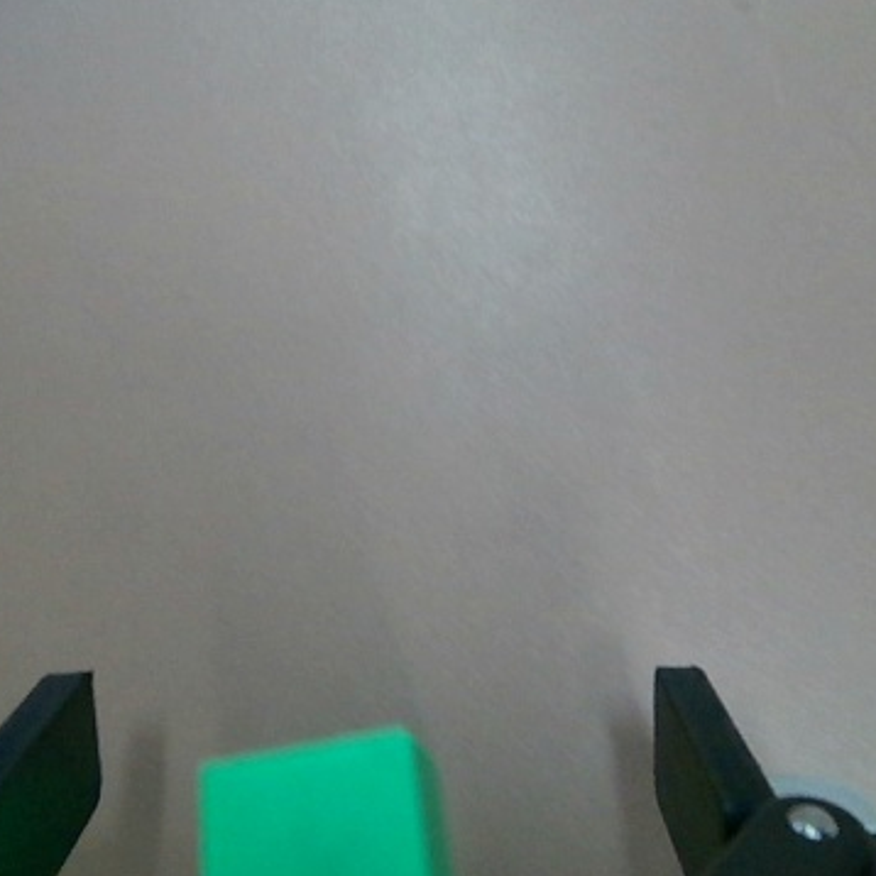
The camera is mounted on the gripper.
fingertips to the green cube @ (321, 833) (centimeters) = 2.7
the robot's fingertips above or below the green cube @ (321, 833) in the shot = above
